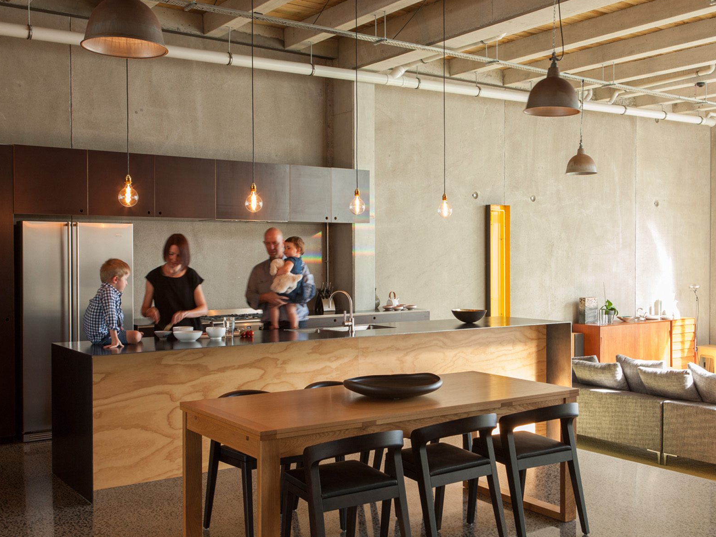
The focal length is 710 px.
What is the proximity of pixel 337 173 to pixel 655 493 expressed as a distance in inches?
188

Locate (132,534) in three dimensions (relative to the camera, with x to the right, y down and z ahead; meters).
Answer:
(-1.25, 1.48, 4.04)

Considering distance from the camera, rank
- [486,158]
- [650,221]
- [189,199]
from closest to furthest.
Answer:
[189,199], [486,158], [650,221]

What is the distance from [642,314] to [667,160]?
2736mm

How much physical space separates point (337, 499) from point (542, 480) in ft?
7.69

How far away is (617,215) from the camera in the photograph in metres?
11.2

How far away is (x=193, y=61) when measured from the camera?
25.0 ft

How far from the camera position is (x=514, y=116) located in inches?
392

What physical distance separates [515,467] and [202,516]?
5.60ft

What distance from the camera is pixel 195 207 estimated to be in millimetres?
7155

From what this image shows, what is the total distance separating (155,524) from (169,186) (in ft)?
12.1

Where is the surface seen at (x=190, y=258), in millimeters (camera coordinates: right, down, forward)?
(-1700, -107, 7353)

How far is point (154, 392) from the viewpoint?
5014 mm

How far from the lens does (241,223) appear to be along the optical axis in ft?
26.2

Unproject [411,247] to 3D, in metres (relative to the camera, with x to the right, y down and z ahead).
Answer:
(0.69, -0.27, 9.07)

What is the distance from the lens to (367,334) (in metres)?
5.64

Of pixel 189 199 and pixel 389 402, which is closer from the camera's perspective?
pixel 389 402

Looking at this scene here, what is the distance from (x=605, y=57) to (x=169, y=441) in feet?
21.2

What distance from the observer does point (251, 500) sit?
382 cm

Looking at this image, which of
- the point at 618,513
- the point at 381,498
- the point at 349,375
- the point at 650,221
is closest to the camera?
the point at 381,498

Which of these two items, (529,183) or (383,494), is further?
(529,183)

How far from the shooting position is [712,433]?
6.10 m

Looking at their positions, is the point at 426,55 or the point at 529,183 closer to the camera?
the point at 426,55
